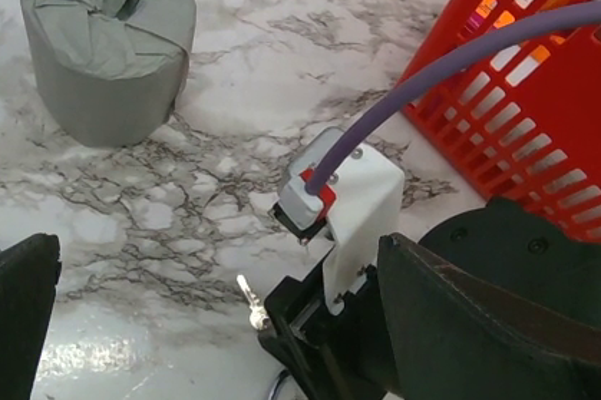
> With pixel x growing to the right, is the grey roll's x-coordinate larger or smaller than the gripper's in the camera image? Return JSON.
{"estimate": "smaller"}
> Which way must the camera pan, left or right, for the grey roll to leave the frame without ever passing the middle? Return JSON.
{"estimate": "right"}
